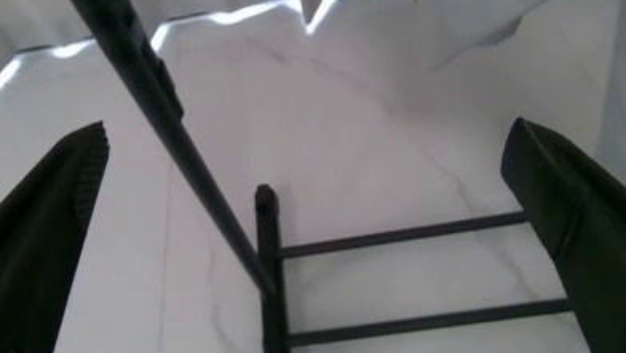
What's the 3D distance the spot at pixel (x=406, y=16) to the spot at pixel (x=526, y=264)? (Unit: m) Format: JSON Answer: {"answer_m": 0.58}
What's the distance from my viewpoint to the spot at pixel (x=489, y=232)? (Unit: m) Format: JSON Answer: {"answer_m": 0.86}
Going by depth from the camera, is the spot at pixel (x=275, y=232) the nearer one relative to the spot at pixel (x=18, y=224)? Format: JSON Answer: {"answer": false}
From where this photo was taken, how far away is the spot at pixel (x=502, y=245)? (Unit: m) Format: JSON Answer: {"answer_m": 0.84}
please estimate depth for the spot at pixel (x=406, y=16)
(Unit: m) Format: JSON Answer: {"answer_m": 1.13}
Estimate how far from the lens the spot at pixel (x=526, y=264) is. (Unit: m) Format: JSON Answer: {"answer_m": 0.83}
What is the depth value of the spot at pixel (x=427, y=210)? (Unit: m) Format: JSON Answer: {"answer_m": 0.89}
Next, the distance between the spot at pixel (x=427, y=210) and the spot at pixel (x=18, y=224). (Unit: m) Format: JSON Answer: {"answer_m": 0.79}
